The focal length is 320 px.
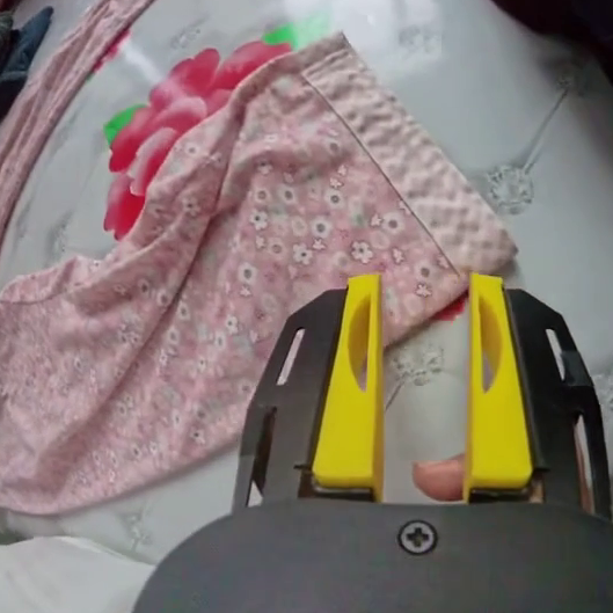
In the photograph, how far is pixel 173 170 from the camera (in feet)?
0.72

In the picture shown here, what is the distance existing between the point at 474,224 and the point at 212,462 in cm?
24.4

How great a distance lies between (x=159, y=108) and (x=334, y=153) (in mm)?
200

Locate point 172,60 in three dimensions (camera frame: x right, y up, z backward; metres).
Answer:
(-0.157, 0.240, -0.271)

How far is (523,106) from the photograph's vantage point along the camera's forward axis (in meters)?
0.16

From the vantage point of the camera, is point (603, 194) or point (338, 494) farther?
point (603, 194)

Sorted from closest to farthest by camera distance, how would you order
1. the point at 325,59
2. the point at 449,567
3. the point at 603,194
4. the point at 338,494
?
the point at 449,567 → the point at 338,494 → the point at 603,194 → the point at 325,59

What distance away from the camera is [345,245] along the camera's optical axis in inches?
7.77

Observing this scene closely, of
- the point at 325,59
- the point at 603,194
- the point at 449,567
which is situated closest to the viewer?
the point at 449,567

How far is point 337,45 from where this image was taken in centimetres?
19.8

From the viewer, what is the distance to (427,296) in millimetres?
179

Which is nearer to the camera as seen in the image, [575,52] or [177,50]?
[575,52]

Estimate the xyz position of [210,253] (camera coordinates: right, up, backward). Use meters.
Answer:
(-0.069, 0.036, -0.228)

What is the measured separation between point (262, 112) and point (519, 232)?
197 mm

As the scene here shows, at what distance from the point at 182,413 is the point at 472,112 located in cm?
29.6

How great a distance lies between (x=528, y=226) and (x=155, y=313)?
266 millimetres

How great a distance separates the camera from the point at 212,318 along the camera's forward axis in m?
0.23

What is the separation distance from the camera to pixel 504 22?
166 mm

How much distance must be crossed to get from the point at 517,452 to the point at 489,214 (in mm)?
151

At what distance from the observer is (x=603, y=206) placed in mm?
145

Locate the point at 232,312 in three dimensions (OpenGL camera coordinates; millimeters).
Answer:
(-50, -4, -219)

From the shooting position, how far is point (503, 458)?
2.17 inches
